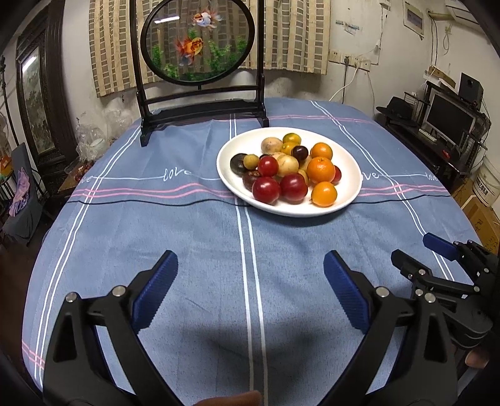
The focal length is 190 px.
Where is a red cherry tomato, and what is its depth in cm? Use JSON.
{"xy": [268, 166], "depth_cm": 27.3}
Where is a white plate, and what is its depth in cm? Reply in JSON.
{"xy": [247, 143], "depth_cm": 38.6}
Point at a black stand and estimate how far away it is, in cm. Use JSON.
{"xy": [242, 107], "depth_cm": 51.5}
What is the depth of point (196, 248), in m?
0.233
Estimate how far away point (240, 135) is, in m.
0.383
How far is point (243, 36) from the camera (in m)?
0.372
